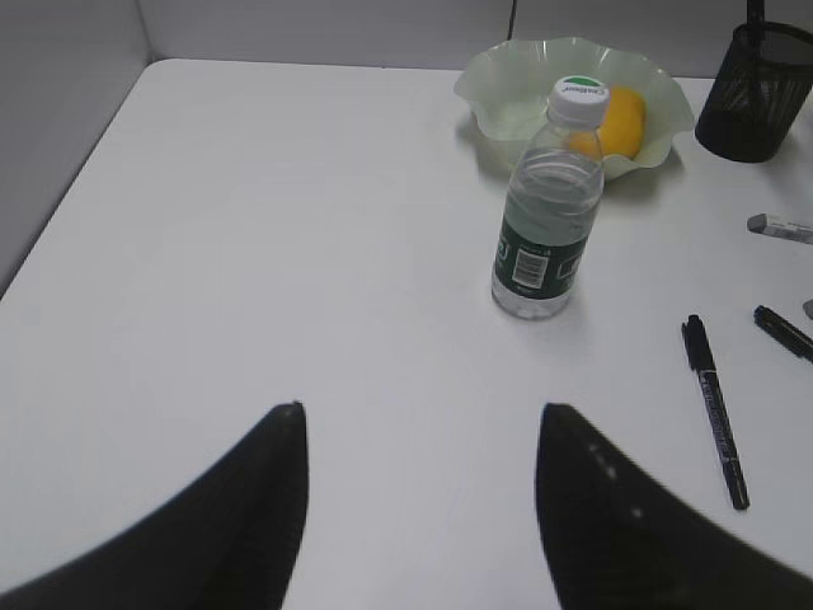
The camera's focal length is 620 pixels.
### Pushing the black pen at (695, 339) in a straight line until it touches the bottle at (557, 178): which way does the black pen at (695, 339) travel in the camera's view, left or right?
left

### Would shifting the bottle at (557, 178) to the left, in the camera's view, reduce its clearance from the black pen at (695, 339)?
no

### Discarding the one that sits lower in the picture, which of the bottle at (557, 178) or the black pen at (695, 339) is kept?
the bottle

